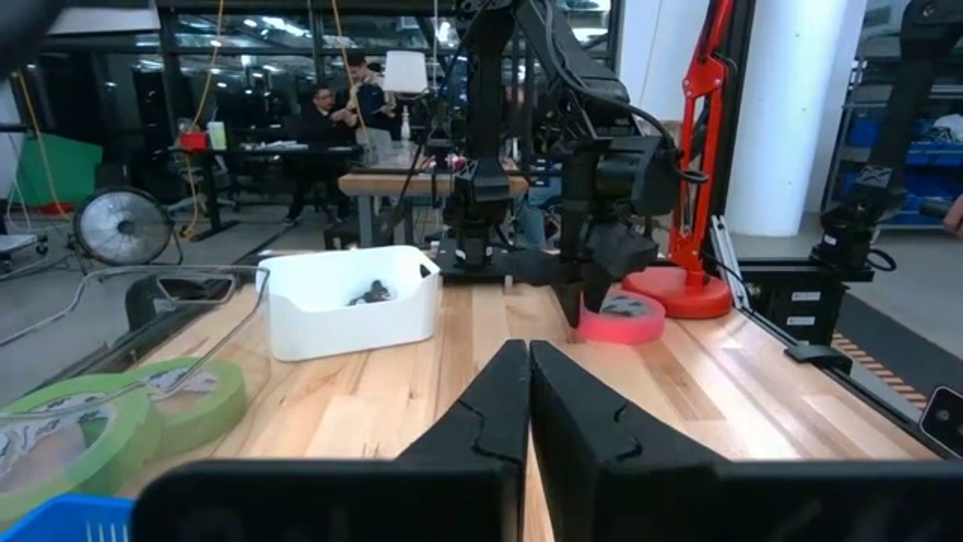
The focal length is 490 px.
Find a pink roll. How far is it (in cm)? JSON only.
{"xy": [626, 322], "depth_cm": 55.6}
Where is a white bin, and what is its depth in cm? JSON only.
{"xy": [319, 328], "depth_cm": 51.1}
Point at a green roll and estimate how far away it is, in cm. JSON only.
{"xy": [196, 423], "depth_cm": 37.9}
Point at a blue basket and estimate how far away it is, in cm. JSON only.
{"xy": [75, 518], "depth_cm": 25.2}
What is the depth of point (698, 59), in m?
0.605
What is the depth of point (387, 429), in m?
0.408
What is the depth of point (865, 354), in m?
2.400
